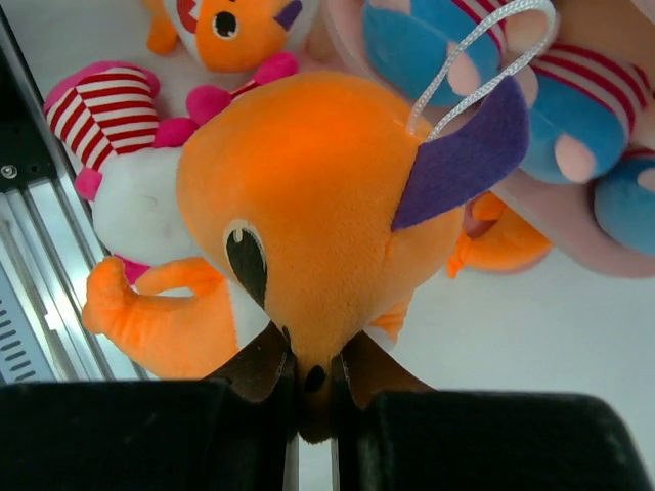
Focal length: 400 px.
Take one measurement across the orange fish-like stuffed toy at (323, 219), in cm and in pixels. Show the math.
Physical span: about 7.6 cm
Endpoints: (199, 129), (415, 287)
Span in the image = sqrt((415 - 199)^2 + (287 - 129)^2) = 268 px
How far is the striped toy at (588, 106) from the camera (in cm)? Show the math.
Physical span: about 7.8 cm
Endpoints: (583, 182), (593, 51)
Span in the image = sqrt((593 - 583)^2 + (182 - 51)^2) = 131 px
Depth = focal length * physical span / span in the image = 400 * 7.8 / 131 = 23.8 cm
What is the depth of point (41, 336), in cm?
39.5
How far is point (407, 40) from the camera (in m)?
0.225
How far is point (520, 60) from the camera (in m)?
0.229
